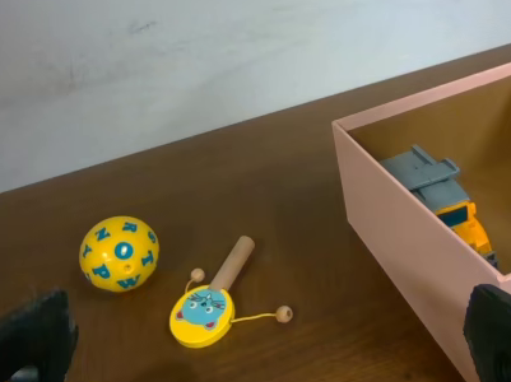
The distance from the fingertips to the wooden handle at (233, 262) is 25.8 centimetres.
